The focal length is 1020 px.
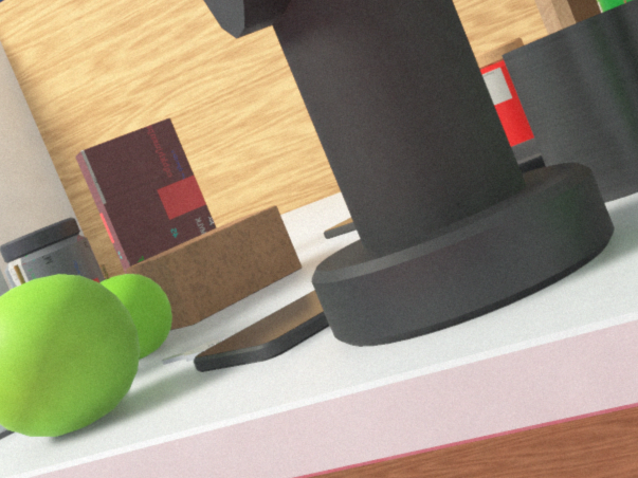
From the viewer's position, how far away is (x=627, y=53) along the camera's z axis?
51.7 cm

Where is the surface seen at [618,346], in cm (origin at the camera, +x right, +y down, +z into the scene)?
(9.4, 3.4, 32.1)

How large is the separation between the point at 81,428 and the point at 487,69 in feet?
1.992

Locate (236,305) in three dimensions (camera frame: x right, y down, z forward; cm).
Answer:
(-6.1, 4.9, 75.5)

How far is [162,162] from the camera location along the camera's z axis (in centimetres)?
93.3

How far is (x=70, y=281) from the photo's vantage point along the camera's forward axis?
50.4cm

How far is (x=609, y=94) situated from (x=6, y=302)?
317 mm

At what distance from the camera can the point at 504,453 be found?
66.02 inches

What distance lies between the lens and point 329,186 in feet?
5.548

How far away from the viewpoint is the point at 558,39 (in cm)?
52.2

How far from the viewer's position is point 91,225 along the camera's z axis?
6.386ft

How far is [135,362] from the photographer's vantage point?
515mm

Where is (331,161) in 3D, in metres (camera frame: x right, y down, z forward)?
(0.006, -0.034, 0.447)

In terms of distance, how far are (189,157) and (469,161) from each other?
4.651ft

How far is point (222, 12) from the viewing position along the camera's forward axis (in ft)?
1.475
